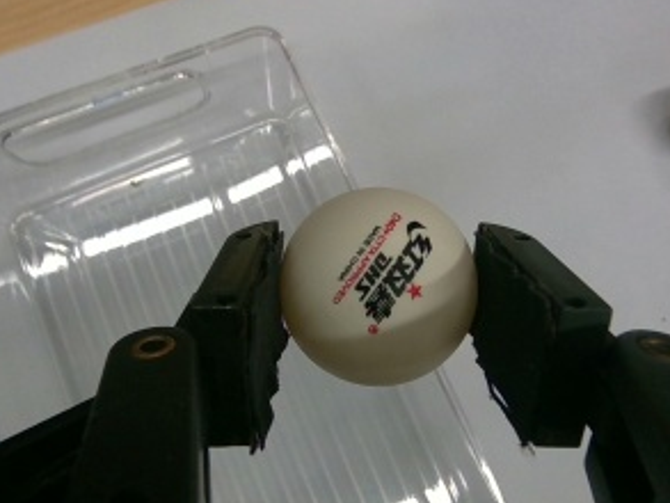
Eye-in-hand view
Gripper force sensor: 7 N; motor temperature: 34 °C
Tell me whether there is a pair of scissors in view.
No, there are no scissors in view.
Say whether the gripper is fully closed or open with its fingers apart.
The gripper is open, with its fingers apart on either side of a ball.
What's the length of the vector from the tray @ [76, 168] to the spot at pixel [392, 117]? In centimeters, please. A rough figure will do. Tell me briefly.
That's roughly 17 centimeters.
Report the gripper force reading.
7 N
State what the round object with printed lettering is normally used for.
It is normally used for playing table tennis.
